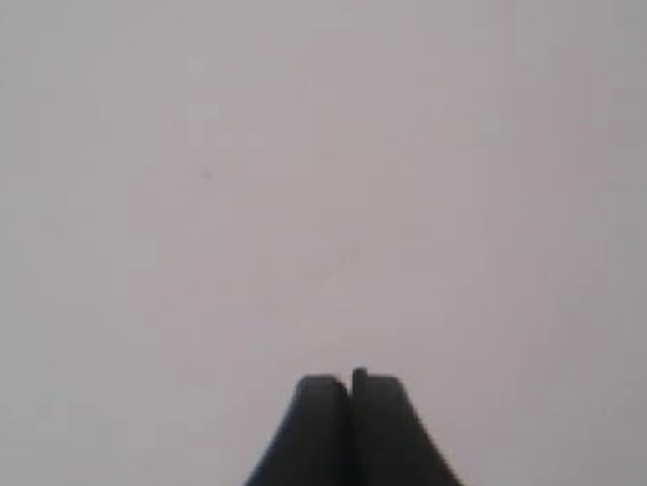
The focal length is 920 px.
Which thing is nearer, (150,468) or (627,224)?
(150,468)

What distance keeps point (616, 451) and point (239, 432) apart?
4.09 inches

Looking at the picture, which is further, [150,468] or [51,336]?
[51,336]

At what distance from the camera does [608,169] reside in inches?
12.62

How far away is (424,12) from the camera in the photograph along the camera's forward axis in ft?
1.291

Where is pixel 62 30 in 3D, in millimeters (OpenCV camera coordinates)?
(-115, -94, 407)

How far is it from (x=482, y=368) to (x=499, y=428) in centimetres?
2.0

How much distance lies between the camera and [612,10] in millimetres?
382

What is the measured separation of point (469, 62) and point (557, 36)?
0.039 meters

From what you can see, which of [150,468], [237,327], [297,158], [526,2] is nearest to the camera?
[150,468]

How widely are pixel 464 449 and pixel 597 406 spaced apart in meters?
0.040

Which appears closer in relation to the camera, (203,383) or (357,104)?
(203,383)

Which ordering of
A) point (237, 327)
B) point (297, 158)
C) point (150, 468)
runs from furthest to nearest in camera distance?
point (297, 158) → point (237, 327) → point (150, 468)

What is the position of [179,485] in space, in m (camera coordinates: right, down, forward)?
(-0.040, 0.066, 0.259)

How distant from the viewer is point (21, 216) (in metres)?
0.332

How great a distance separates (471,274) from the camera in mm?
296

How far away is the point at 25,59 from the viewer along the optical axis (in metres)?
0.395

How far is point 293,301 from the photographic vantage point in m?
0.296

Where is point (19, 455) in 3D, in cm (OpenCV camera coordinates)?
(-8.7, 6.0, 26.9)

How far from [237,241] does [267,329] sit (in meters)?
0.040

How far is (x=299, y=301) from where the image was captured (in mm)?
295

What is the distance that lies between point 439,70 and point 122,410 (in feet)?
0.598

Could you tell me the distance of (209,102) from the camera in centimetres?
36.5
